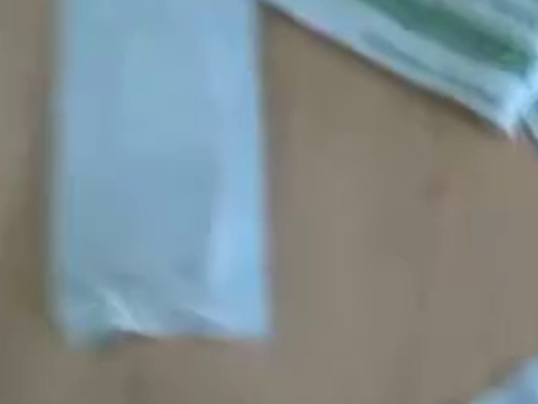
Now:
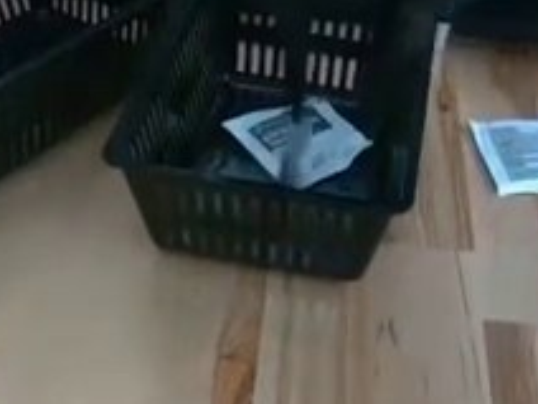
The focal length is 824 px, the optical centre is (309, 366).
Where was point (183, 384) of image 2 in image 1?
out of view
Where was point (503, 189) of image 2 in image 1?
out of view
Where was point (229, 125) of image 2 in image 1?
out of view
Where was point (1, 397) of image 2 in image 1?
out of view
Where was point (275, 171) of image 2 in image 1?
out of view
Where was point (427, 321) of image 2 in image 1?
out of view
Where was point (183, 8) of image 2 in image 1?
out of view
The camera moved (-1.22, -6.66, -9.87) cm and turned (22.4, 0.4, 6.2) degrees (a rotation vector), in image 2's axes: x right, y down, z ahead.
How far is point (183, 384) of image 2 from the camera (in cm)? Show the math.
Match in image 1: out of view, so can't triangulate
Estimated depth ≈ 30.1 cm
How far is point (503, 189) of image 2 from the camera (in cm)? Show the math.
Match in image 1: out of view, so can't triangulate
Estimated depth ≈ 38.4 cm
